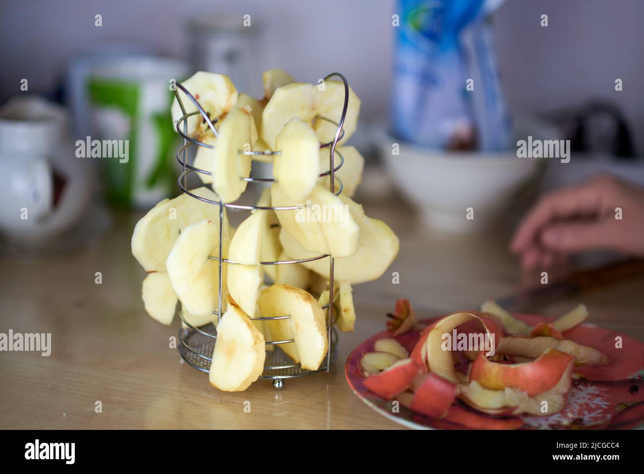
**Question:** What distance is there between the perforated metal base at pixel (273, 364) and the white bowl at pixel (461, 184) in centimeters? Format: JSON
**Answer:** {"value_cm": 33.8}

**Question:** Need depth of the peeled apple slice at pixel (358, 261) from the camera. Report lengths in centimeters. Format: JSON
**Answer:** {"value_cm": 69.6}

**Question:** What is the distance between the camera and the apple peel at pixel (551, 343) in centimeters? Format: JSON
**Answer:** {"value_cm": 69.1}

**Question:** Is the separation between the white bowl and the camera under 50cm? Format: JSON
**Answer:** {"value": false}

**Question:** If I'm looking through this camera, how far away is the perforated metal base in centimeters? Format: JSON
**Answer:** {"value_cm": 71.0}

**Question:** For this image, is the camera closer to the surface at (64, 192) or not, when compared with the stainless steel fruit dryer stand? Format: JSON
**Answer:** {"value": false}

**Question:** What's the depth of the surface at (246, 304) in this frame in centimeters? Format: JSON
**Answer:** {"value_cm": 65.9}

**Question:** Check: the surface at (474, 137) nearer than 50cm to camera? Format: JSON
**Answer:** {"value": false}

